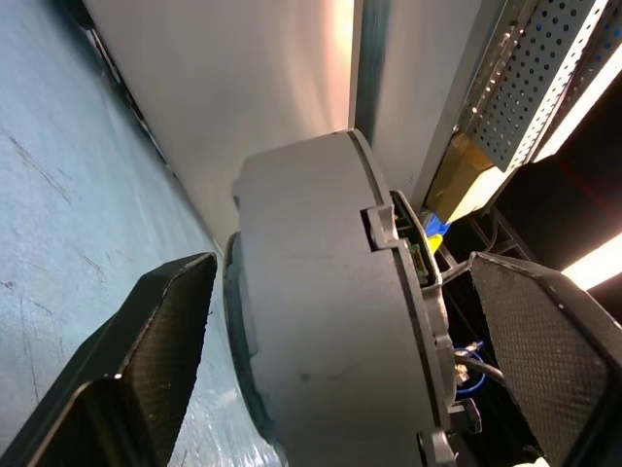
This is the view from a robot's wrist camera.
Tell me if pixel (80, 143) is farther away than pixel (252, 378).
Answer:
yep
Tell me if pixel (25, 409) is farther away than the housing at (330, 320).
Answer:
yep
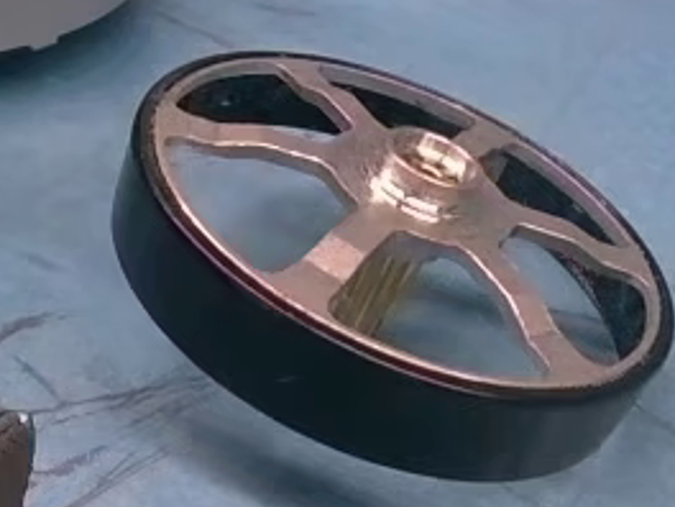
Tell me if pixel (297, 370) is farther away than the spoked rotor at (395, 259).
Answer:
nope
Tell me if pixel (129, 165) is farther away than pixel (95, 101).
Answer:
nope
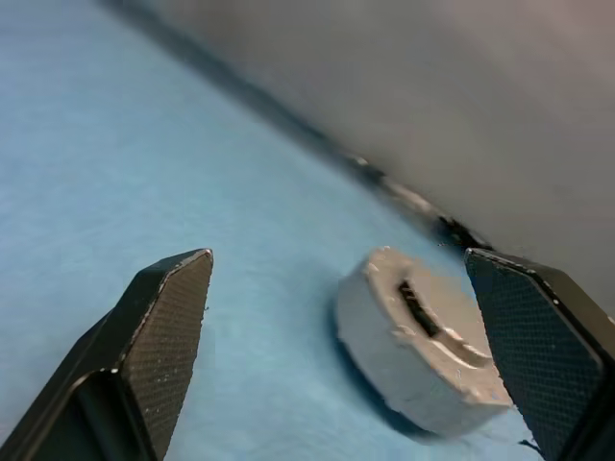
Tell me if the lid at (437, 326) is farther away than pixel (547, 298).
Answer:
yep
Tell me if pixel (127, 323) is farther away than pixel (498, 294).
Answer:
nope
